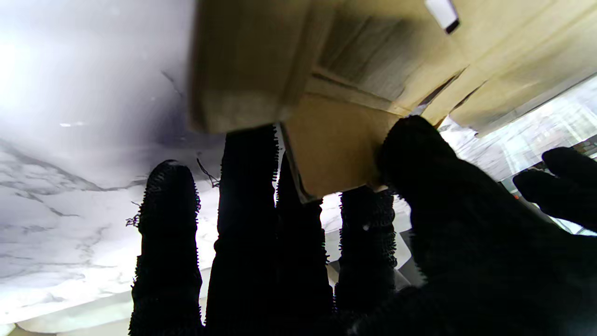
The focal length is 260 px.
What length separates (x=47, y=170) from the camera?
0.085 m

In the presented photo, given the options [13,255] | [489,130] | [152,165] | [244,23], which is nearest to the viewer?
[244,23]

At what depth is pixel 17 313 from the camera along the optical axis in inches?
8.72

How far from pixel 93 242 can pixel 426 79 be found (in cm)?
19.7

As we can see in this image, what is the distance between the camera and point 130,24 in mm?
55

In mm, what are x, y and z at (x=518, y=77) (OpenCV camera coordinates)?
(131, -54, 146)

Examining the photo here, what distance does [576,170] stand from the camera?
150mm

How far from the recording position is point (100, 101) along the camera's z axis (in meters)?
0.069

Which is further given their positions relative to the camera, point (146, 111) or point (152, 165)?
point (152, 165)

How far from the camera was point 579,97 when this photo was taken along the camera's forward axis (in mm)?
233

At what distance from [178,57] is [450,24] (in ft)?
0.297

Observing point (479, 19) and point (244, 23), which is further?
point (479, 19)

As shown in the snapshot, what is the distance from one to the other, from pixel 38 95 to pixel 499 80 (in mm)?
198

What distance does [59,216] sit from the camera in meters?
0.112

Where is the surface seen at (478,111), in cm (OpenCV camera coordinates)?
(12.5, -4.0, 17.1)

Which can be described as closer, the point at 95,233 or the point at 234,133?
the point at 234,133

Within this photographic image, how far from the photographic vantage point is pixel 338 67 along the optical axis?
0.285 ft

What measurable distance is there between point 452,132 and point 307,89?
0.521ft

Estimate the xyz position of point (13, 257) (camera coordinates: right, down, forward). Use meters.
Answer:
(-0.146, 0.046, 0.130)

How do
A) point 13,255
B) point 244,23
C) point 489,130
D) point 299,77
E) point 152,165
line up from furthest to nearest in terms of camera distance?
point 489,130, point 13,255, point 152,165, point 299,77, point 244,23

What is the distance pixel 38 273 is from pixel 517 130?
0.424 metres

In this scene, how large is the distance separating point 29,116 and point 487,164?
47.3 centimetres

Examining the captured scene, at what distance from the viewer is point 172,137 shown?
92 mm
